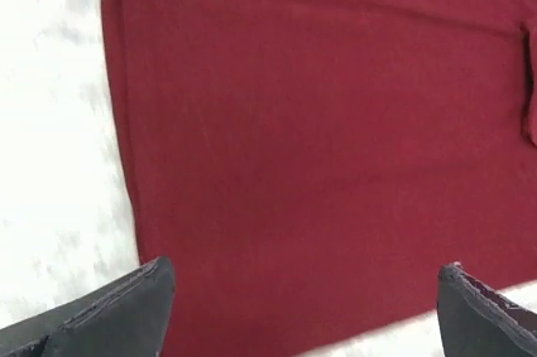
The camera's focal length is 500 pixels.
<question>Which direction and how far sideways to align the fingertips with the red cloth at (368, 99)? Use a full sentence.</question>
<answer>Seen from the wrist camera, the red cloth at (368, 99) is offset from the fingertips by 0.037m to the right.</answer>
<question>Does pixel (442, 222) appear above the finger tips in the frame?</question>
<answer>Yes.</answer>
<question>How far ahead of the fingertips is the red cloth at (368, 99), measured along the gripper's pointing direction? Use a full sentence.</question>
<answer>The along-axis distance from the fingertips to the red cloth at (368, 99) works out to 0.224m.</answer>
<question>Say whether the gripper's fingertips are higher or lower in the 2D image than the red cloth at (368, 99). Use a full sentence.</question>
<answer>In the 2D image, the gripper's fingertips appear lower than the red cloth at (368, 99).</answer>
